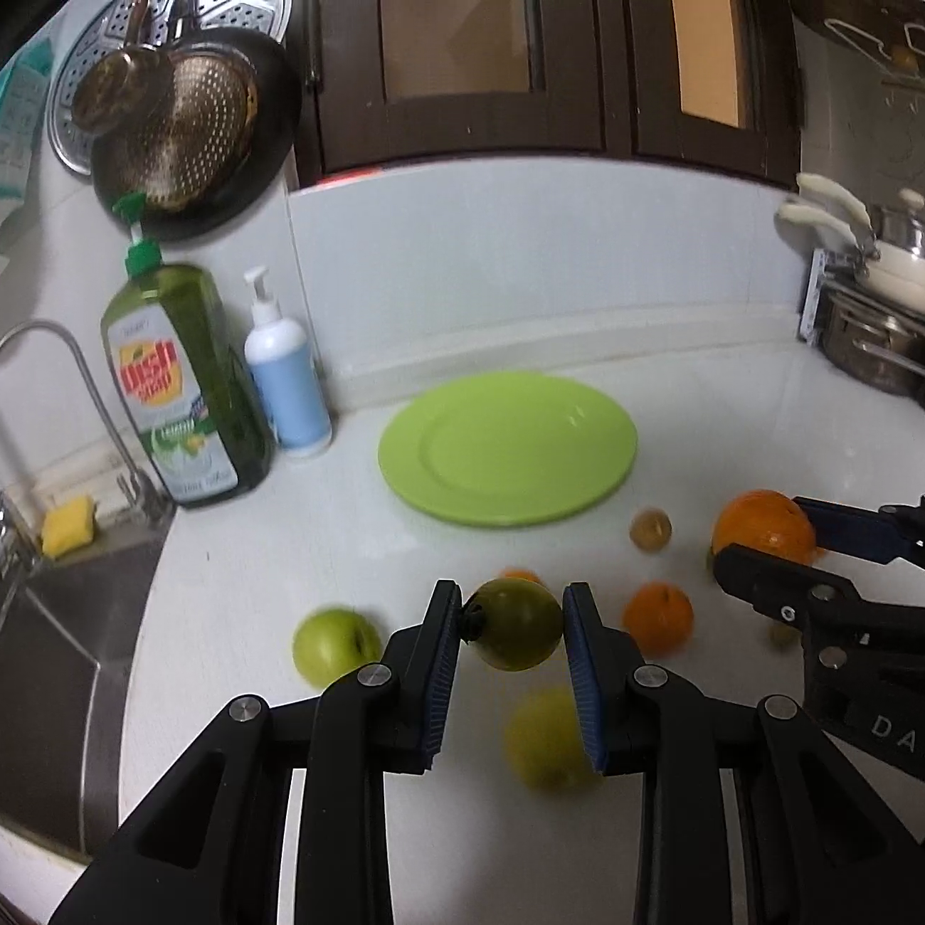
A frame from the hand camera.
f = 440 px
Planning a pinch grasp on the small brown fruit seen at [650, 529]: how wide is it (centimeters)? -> 3.0 cm
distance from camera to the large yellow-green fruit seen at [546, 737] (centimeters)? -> 15.7 cm
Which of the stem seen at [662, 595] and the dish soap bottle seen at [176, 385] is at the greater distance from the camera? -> the dish soap bottle
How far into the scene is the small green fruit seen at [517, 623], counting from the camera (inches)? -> 4.4 in
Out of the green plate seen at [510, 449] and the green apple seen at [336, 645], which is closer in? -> the green apple
